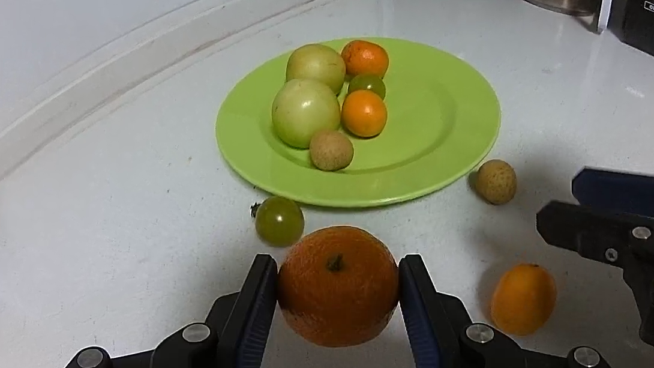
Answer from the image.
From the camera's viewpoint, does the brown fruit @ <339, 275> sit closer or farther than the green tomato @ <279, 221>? closer
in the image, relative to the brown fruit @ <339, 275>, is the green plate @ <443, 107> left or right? right
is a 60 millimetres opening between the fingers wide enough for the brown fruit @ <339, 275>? yes
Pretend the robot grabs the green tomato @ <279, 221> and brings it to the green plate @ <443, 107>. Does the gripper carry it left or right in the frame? right
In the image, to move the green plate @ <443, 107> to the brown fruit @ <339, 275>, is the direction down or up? down
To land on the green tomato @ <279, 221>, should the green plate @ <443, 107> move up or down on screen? down
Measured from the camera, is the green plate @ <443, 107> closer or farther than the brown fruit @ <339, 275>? farther
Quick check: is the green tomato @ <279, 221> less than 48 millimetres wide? yes
